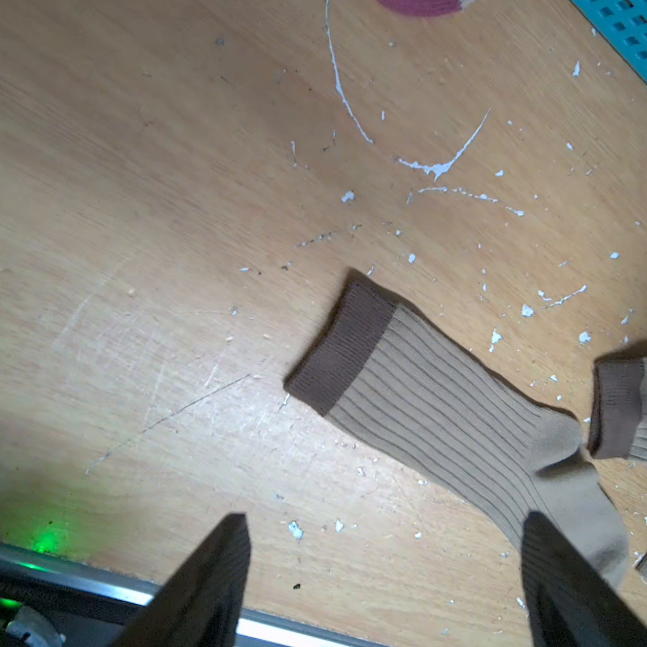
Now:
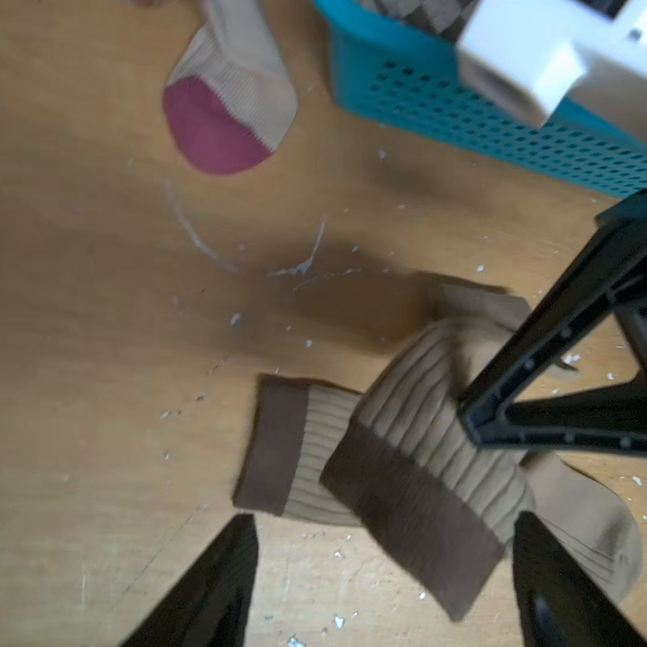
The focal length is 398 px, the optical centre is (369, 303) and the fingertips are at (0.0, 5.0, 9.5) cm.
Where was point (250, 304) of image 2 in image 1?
[368, 186]
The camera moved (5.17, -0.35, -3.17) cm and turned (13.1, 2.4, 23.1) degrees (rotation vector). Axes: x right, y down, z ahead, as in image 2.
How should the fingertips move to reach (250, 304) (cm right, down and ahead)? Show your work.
In image 1: (368, 186)
Lens distortion: small
Without the rotation = (368, 186) rotated by (-13.1, -2.4, -23.1) degrees = (326, 290)
Disparity in x = 326 - 250 = 76 px
Pixels from centre = 326 - 369 = -43 px
Depth = (focal length * move right - pixels from centre * move ahead) / disparity = (398 * 5.17 - (-43) * (-3.17)) / 76 = (2057.66 - 136.31) / 76 = 1921.35 / 76 = 25.3 cm
Right of the camera = (x - centre x) * depth / focal length = (250 - 369) * 25.3 / 398 = -7.6 cm
Down from the camera = (y - centre y) * depth / focal length = (304 - 303) * 25.3 / 398 = 0.1 cm
Offset = (right, down, depth) - fingertips = (-7.6, 0.1, 25.3) - (0.0, 5.0, 9.5) = (-7.6, -4.9, 15.8) cm
Would closing now pinch that exact spot? no
